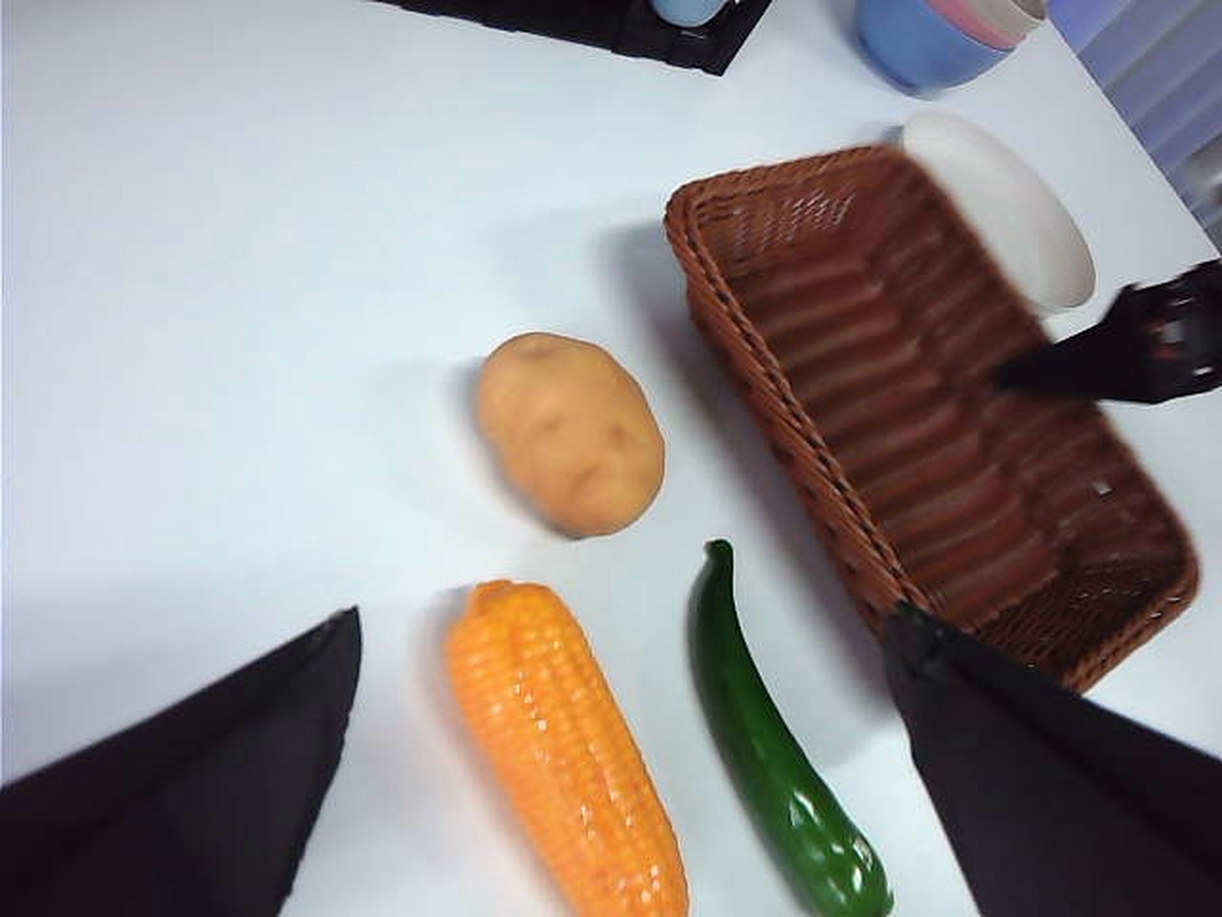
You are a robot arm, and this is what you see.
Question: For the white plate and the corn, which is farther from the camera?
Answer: white plate

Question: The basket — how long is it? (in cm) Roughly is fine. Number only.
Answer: 29

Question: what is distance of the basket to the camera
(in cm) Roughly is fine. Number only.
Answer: 51

